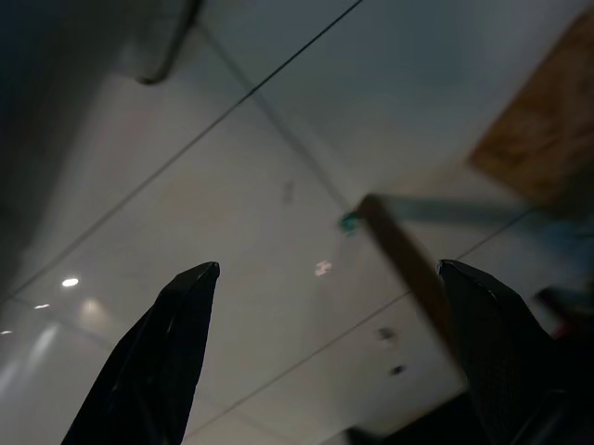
viewer distance to the point at <472, 186> (centimetres) ... 76
which nearer the point at <394, 196> vs the point at <347, 23> ... point at <347, 23>
range to the point at <45, 387> (centimetres) ... 82
the point at <173, 303> z-depth (centimetres) ... 9
the point at <577, 183> distance to camera (centimetres) ... 79
the point at <6, 330> depth from viewpoint (centimetres) ... 74
dist the point at <6, 330> to the point at <577, 183> (centimetres) ... 121
